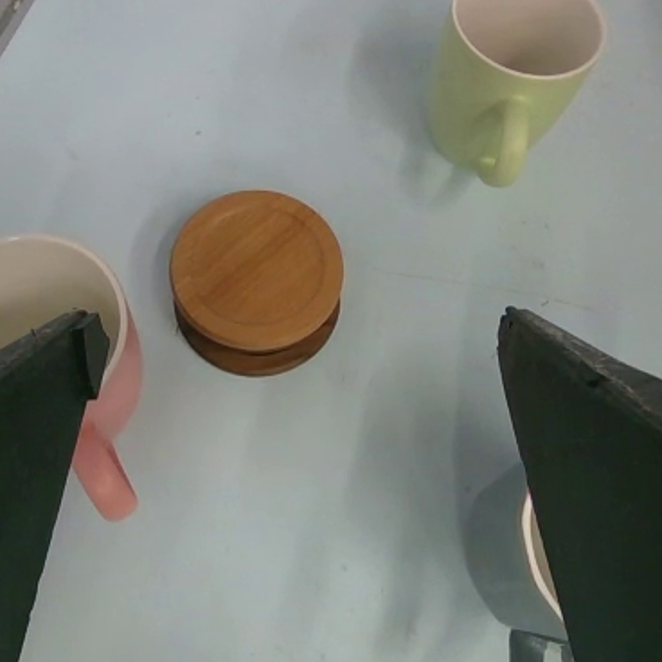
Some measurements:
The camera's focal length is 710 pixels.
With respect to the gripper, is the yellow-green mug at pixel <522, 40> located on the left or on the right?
Right.
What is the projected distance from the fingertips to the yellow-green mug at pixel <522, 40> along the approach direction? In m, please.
0.267 m.
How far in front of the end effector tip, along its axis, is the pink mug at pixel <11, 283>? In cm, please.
9.7 cm.
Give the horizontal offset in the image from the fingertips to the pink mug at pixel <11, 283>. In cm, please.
Left 12.1 cm.
